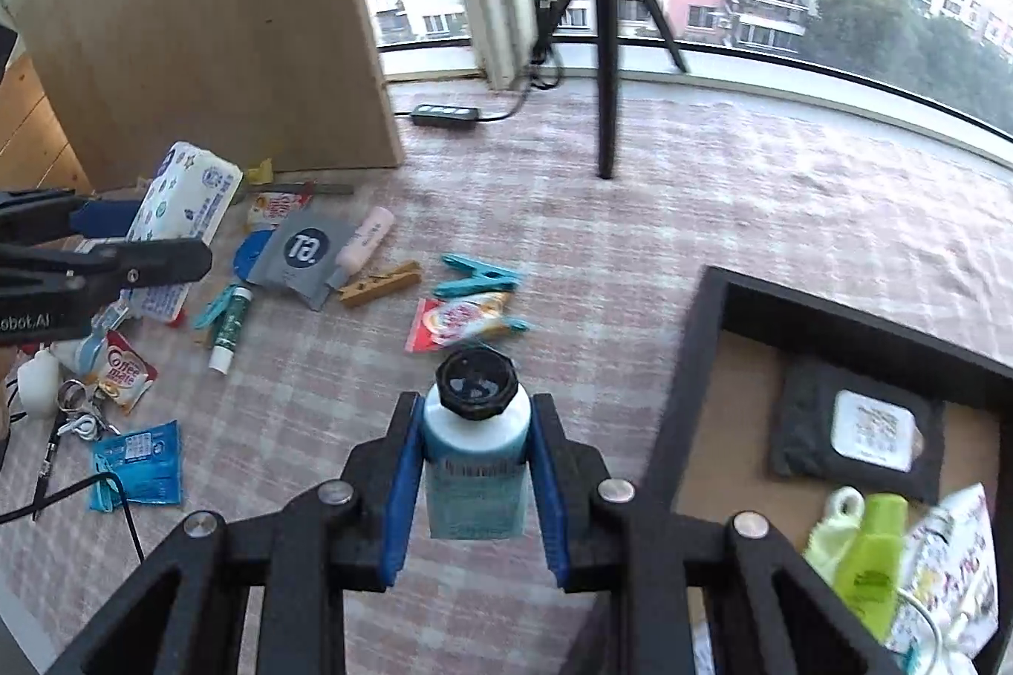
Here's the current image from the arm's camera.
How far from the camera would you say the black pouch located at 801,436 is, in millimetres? 201mm
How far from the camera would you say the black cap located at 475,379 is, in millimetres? 107mm
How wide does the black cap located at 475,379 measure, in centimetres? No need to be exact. 2cm
